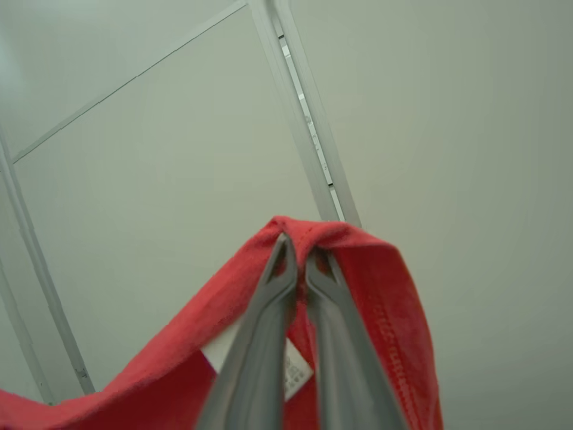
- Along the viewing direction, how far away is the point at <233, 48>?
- About 21.9 in
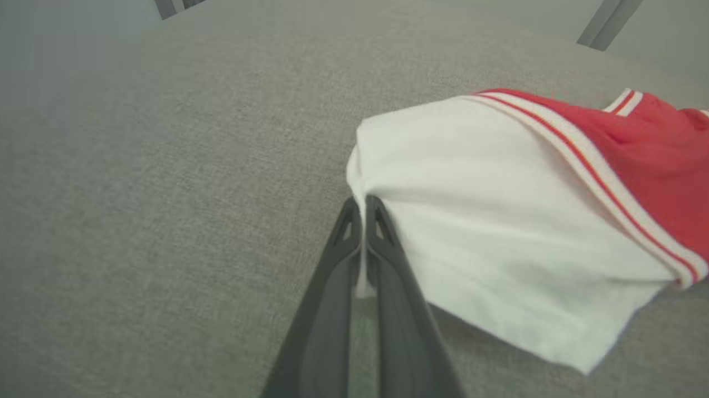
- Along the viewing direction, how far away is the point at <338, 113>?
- About 6.7 in
